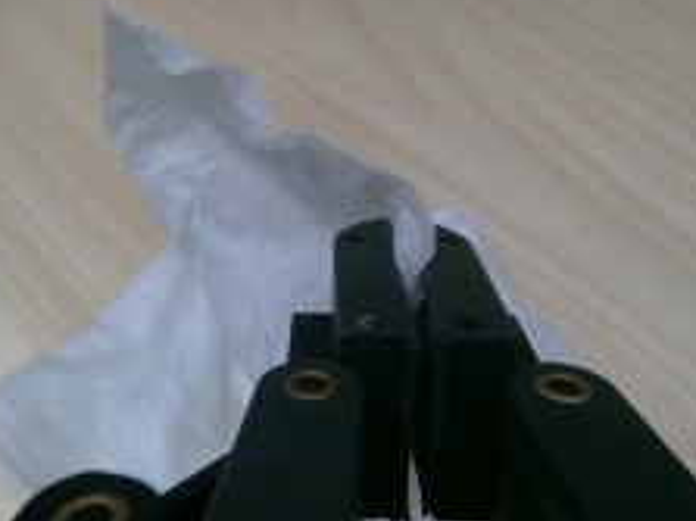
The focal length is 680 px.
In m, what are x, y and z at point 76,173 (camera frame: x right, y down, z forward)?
(-0.073, -0.024, 0.180)

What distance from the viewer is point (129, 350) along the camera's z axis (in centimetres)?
14.8

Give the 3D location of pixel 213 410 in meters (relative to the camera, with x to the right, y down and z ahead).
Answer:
(-0.026, 0.029, 0.131)

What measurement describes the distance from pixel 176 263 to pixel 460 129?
0.281 feet

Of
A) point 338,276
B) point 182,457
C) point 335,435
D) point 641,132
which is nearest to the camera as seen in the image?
point 335,435

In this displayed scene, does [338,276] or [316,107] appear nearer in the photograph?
[338,276]

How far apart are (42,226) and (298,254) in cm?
7.6

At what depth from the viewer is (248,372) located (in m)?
0.14

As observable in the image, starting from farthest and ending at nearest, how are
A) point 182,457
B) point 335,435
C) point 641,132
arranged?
point 641,132 → point 182,457 → point 335,435

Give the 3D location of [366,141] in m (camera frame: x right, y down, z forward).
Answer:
(0.005, -0.033, 0.186)

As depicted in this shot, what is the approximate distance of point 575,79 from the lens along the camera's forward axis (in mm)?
198

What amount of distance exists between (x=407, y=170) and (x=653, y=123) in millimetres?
72

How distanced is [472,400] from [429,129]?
0.404 feet

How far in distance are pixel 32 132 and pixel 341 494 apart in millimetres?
166

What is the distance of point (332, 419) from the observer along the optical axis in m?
0.07

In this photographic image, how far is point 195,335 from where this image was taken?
146 millimetres

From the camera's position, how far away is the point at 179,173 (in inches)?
6.39

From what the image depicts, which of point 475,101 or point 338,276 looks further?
point 475,101

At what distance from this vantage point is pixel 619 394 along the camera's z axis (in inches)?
2.74

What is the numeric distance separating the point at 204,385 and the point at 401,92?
0.10 m

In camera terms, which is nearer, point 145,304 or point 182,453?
point 182,453

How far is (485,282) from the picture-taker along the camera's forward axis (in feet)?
0.30

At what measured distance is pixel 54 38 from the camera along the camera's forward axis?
0.663ft
